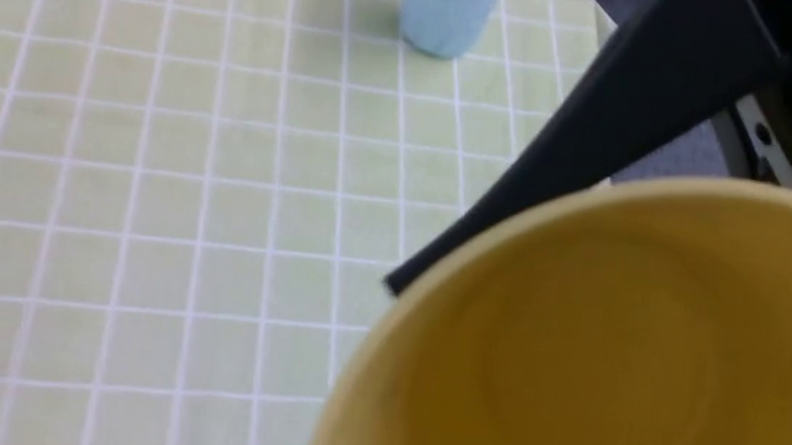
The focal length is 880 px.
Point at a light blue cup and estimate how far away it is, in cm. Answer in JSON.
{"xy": [443, 15], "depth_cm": 66.3}
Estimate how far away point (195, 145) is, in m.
0.60
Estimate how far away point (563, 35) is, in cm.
75.8
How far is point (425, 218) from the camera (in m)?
0.61
